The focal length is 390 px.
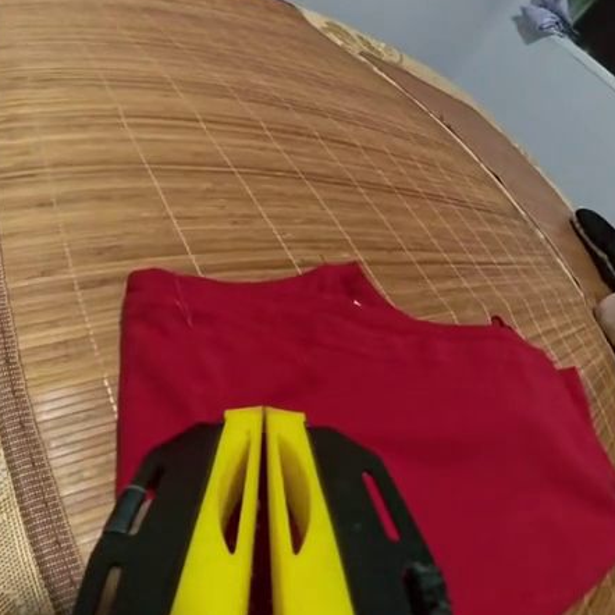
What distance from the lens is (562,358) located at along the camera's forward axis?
0.620m

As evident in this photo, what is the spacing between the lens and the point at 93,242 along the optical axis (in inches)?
11.27

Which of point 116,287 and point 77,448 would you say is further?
point 116,287

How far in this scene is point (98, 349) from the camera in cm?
23.2

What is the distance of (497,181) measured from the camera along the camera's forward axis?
109.2 cm

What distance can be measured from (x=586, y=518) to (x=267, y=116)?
0.700m

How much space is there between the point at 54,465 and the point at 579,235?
185.6 cm

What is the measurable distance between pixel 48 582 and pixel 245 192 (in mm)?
393

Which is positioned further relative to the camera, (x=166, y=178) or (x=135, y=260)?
(x=166, y=178)

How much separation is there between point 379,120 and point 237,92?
0.367 metres

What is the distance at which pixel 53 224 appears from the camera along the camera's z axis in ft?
0.921

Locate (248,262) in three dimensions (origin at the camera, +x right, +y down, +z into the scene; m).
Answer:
(-0.052, -0.041, 0.355)

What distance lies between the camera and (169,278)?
0.937ft

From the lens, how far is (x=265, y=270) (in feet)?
1.173

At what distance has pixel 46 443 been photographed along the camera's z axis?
0.590 feet

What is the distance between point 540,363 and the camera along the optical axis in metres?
0.495

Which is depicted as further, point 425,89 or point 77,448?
point 425,89

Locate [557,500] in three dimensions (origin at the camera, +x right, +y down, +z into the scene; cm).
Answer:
(29.1, 19.2, 36.1)

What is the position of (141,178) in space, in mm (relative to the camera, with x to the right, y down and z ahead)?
(-155, -133, 363)

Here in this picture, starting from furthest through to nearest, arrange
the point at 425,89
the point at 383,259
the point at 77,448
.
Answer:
the point at 425,89, the point at 383,259, the point at 77,448

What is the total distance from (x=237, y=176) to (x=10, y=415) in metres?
0.343

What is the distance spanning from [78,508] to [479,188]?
3.326 ft

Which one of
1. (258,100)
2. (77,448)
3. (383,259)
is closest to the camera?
(77,448)
